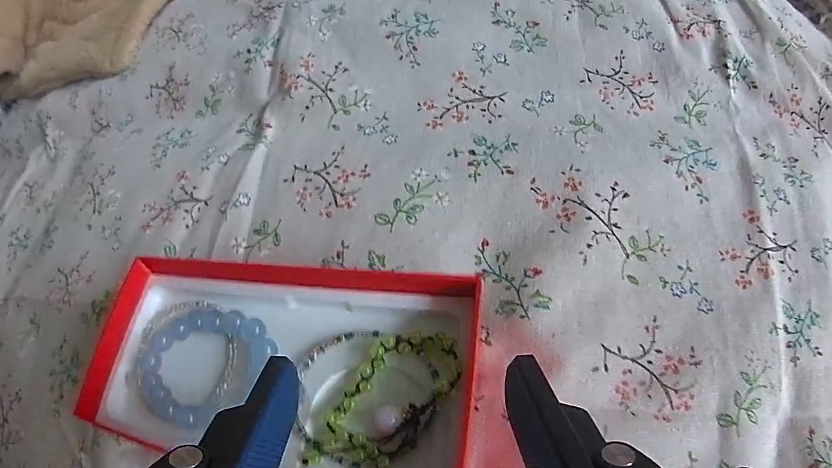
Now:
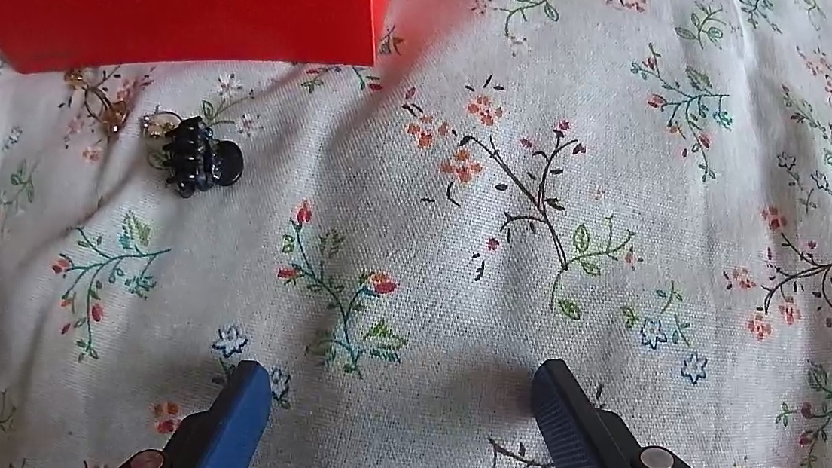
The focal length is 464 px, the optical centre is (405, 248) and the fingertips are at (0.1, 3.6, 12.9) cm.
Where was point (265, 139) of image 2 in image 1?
out of view
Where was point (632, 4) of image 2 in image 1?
[681, 404]
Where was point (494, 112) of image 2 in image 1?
out of view
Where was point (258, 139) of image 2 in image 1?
out of view
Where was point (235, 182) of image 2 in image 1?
out of view
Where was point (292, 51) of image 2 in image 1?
out of view
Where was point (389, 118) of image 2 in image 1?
out of view
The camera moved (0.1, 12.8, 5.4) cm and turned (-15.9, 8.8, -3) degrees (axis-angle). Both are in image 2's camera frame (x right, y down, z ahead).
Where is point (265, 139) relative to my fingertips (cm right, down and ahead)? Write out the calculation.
Match in image 1: out of view, so can't triangulate
Depth by eye ≈ 14.1 cm
Right of the camera ≈ -4.5 cm
Down from the camera ≈ -3.5 cm
From the fingertips = (right, down, depth) - fingertips = (-4.5, -3.5, 14.1) - (0.1, 3.6, 12.9) = (-4.6, -7.1, 1.2) cm
Is that point where the fingertips would close? no
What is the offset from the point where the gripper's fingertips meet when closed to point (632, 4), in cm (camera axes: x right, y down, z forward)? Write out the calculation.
Match in image 1: (681, 404)
Lens distortion: too large to triangulate
Depth by eye ≈ 15.8 cm
Right of the camera ≈ 9.5 cm
Down from the camera ≈ -10.3 cm
From the fingertips = (right, down, depth) - fingertips = (9.5, -10.3, 15.8) - (0.1, 3.6, 12.9) = (9.4, -13.9, 2.9) cm
Is that point where the fingertips would close? no
